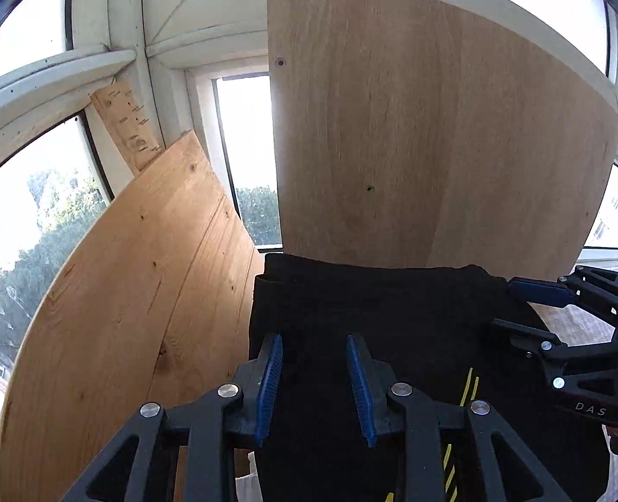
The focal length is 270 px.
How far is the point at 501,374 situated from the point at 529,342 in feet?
0.109

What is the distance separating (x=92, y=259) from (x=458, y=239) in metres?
0.350

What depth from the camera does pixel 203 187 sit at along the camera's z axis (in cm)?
26.3

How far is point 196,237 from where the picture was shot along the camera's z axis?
0.771 ft

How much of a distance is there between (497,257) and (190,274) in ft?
1.221

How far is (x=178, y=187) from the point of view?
21.9 centimetres

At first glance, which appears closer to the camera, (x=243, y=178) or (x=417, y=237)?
(x=417, y=237)

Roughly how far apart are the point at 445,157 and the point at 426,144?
0.025m

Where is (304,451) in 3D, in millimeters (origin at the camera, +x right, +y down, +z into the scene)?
(-3, 93, 98)

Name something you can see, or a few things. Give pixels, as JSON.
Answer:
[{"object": "black garment", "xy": [395, 323]}]

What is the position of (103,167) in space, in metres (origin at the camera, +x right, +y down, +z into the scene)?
(-0.214, -0.092, 0.206)

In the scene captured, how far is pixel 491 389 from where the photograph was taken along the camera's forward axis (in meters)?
0.114

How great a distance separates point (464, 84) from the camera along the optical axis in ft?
0.592

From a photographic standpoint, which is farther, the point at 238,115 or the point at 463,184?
the point at 238,115

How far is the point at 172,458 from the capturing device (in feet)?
0.170

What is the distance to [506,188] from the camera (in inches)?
9.47

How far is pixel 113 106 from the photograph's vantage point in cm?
15.3
